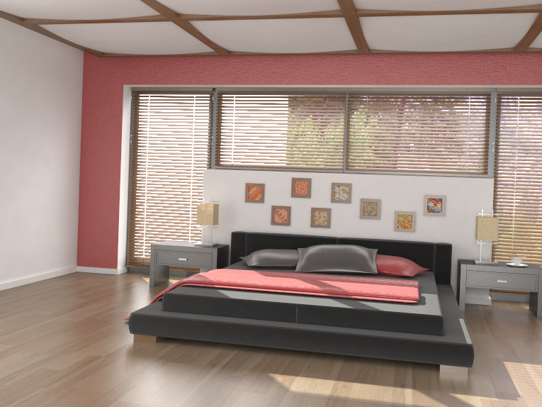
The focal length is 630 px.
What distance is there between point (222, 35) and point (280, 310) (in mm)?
2595

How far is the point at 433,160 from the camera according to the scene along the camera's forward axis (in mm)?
6358

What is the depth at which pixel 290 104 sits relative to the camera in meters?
6.66

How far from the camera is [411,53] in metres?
5.97

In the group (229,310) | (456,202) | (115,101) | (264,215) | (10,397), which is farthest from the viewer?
(115,101)

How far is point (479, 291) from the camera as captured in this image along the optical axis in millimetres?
6025

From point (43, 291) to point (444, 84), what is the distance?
4.31m

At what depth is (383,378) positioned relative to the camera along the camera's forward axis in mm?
3590

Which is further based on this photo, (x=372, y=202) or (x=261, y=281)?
(x=372, y=202)

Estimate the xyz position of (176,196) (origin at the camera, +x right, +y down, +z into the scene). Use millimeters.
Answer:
(-1059, -76, 6998)

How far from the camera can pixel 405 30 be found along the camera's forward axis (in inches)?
197

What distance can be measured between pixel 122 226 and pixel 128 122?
3.86ft

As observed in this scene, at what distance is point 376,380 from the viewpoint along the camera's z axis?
3.56 metres

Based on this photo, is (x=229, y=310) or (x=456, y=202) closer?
(x=229, y=310)

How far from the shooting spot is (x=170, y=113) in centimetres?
704

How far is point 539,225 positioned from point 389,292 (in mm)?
2563

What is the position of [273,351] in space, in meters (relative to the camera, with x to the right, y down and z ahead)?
(0.01, 0.95, 4.08)

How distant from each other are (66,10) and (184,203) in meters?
2.76

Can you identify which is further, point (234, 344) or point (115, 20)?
point (115, 20)

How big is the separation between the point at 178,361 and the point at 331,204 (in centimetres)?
296

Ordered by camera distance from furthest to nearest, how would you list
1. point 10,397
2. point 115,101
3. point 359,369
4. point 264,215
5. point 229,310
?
point 115,101, point 264,215, point 229,310, point 359,369, point 10,397

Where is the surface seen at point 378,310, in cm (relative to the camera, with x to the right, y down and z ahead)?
(68, 67, 397)

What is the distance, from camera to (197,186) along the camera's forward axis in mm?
6927
